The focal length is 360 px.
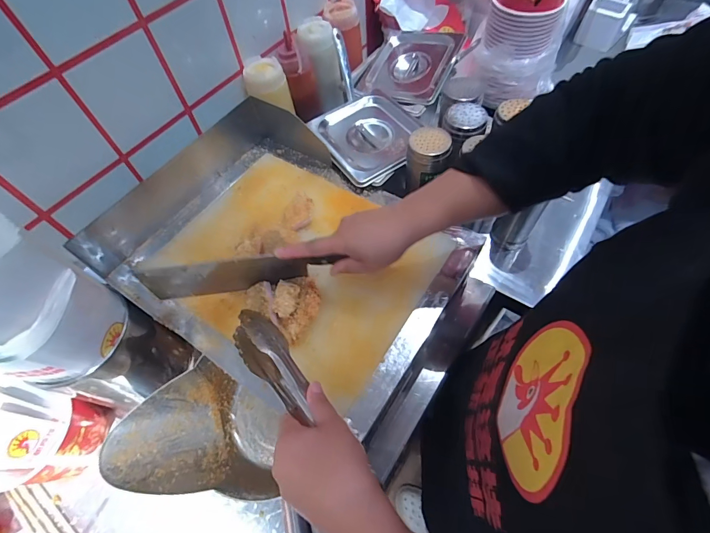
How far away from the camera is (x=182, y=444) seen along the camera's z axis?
1.468 feet

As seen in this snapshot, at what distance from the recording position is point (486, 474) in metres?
0.30

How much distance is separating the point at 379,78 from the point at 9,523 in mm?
868

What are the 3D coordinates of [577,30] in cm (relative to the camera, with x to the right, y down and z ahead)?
(50.4, -53.3, 81.1)

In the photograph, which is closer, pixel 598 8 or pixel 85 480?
pixel 85 480

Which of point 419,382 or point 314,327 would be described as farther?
point 419,382

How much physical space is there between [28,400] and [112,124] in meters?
0.34

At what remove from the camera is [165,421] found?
0.45 metres

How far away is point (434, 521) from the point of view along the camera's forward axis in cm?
70.8

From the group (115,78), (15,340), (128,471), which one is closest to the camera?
(15,340)

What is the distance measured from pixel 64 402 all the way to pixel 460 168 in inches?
21.46

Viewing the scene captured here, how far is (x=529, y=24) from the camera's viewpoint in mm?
617

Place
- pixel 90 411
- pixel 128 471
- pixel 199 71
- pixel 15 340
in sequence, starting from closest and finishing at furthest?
pixel 15 340 < pixel 128 471 < pixel 90 411 < pixel 199 71

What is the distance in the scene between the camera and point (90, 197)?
0.48 meters

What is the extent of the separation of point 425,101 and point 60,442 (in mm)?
724

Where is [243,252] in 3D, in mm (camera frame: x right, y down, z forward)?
(-147, -18, 474)

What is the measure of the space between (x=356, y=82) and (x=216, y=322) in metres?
0.50

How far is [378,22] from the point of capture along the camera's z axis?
0.77 meters

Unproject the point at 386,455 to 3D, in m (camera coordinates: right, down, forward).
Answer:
(0.042, 0.246, 0.461)

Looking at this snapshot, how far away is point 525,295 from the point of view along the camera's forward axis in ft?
1.91

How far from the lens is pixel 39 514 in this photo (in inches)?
18.07

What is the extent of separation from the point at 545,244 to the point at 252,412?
55.9 centimetres

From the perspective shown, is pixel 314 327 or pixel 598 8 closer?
pixel 314 327
